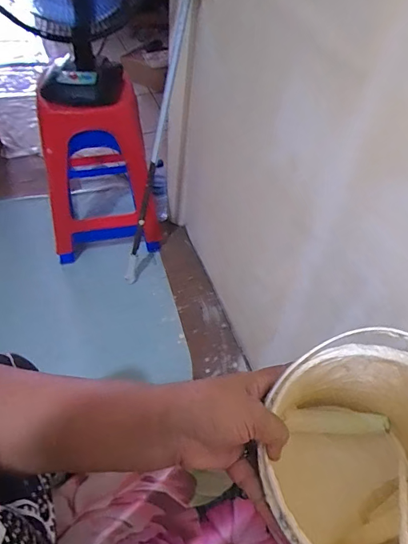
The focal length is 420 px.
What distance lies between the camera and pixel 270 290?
39.34 inches

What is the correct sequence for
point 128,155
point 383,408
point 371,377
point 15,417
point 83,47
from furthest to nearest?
1. point 128,155
2. point 83,47
3. point 383,408
4. point 371,377
5. point 15,417

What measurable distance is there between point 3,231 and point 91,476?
3.221ft

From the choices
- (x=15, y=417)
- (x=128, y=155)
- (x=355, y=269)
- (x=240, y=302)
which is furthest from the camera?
(x=128, y=155)

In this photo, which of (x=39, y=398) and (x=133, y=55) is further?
(x=133, y=55)

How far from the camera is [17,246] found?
1.284m

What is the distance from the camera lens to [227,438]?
30.0 centimetres

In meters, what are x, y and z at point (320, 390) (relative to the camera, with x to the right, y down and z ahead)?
(0.122, 0.124, 0.442)

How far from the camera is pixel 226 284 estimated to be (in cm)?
128.1

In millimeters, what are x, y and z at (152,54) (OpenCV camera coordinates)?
(-208, -878, 1704)

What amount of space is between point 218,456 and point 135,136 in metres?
1.093

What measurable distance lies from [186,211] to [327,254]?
0.758m

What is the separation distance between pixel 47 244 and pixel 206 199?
1.668 ft

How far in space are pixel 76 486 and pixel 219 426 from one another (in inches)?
12.83

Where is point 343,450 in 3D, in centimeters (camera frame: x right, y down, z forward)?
(15.1, 19.2, 45.7)

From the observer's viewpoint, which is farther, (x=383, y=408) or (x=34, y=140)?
(x=34, y=140)

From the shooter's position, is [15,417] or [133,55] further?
[133,55]

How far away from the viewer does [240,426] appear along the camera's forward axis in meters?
0.298

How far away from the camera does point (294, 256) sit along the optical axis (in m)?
0.876

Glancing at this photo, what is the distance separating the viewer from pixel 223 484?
0.528 meters

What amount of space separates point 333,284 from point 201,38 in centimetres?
73.4

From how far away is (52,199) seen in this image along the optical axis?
4.587ft

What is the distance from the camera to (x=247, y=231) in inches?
46.35
